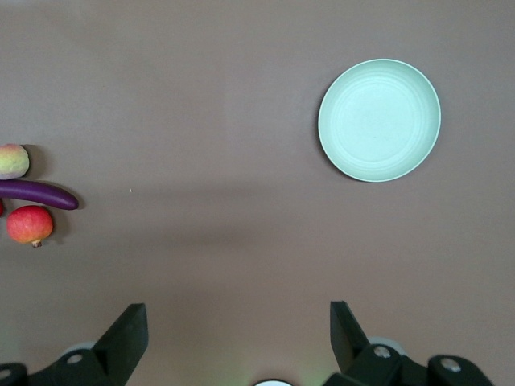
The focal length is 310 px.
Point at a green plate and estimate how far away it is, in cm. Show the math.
Pixel: (379, 120)
Opposite edges: (379, 59), (379, 182)
Apparent size = 182 - 59 = 123 px
Actual size ≈ 22.5 cm
Distance from the camera = focal length · actual size / apparent size = 310 · 22.5 / 123 = 56.7 cm
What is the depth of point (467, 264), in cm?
63.0
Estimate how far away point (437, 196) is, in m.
0.611
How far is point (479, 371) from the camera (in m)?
0.094
